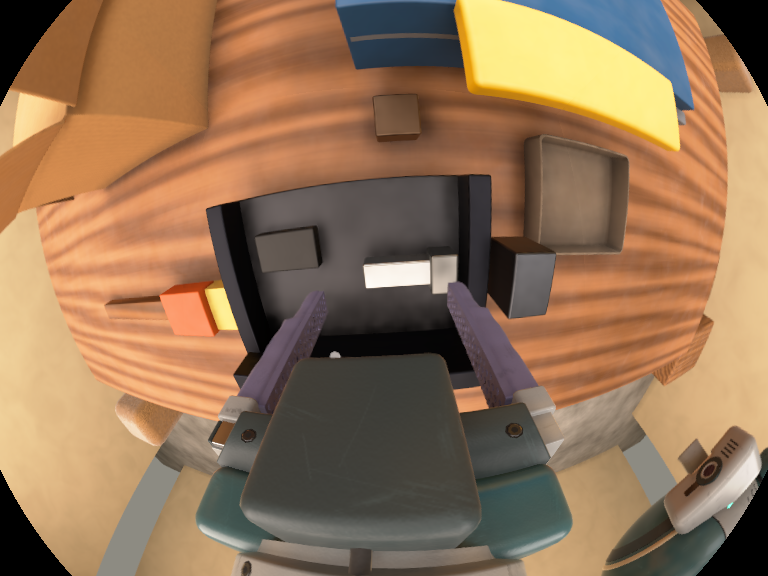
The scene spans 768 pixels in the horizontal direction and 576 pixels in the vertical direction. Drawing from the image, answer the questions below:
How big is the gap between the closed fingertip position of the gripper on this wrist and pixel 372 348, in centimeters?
7.1

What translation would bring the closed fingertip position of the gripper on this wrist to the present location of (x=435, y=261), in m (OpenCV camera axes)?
(0.036, -0.026, 0.017)

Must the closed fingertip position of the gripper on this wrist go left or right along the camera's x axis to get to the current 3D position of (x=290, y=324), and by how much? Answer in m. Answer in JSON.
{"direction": "left", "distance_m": 0.050}

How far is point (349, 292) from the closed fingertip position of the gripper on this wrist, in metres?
0.067

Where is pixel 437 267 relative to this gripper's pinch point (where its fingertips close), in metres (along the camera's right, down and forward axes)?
(0.038, -0.022, 0.019)

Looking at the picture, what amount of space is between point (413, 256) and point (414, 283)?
2.2cm

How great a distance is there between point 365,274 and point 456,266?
0.070 meters

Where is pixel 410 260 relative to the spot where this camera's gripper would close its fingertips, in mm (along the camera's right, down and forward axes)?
(19, -28, 27)

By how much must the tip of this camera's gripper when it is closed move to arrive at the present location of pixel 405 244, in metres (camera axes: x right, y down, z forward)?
(0.016, -0.043, 0.041)

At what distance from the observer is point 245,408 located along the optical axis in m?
0.070

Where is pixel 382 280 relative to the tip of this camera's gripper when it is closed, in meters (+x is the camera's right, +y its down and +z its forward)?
(-0.003, -0.012, 0.031)

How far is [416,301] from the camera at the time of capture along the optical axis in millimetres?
230

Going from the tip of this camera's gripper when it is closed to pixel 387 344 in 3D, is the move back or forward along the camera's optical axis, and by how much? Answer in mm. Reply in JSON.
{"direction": "forward", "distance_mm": 56}

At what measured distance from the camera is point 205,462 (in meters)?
2.137

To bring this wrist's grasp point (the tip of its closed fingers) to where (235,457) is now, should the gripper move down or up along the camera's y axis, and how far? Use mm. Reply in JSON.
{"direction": "down", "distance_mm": 35}

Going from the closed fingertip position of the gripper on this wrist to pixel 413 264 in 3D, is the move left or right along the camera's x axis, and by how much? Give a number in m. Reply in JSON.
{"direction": "right", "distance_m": 0.021}

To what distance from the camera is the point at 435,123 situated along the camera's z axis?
8.10 inches

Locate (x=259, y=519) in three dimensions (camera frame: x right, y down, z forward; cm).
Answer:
(-1.6, 2.9, 2.0)

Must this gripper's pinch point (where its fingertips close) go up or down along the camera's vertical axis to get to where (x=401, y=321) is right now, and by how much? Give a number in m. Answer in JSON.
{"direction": "down", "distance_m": 0.025}

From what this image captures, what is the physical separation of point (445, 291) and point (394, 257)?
4.9 centimetres
